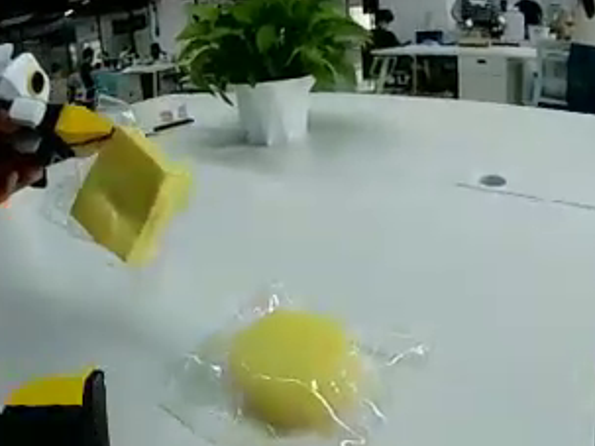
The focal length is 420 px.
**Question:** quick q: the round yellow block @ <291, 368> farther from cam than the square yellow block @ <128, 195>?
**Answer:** no

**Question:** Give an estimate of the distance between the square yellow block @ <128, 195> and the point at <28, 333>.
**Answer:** 20.7 centimetres

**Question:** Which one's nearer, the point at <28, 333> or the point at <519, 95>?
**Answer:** the point at <28, 333>

